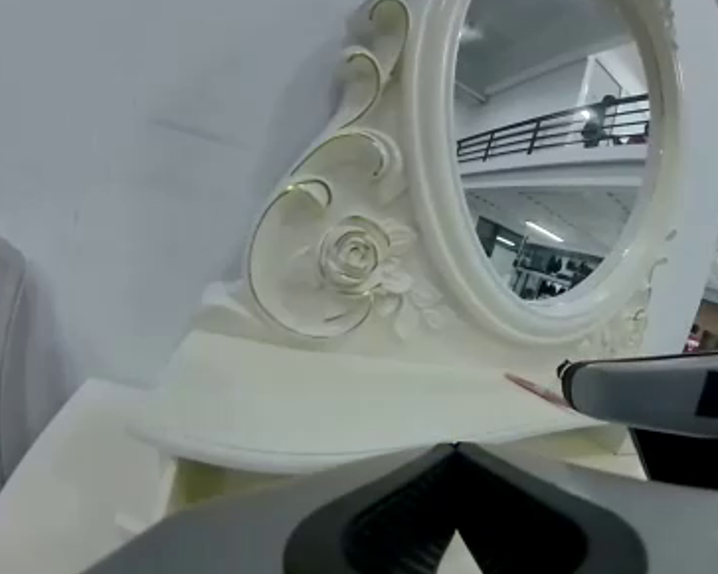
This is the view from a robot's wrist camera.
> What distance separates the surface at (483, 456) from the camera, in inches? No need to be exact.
The surface at (483, 456) sits about 3 inches away.
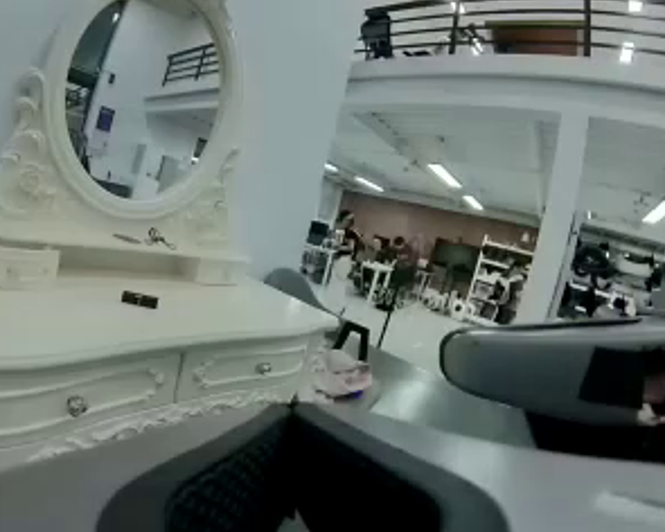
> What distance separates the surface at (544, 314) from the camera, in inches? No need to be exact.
The surface at (544, 314) sits about 95 inches away.
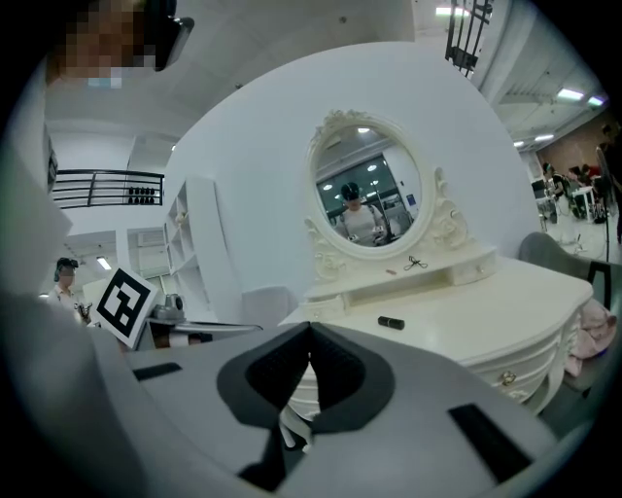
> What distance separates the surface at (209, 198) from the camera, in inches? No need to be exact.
The surface at (209, 198) sits about 41 inches away.
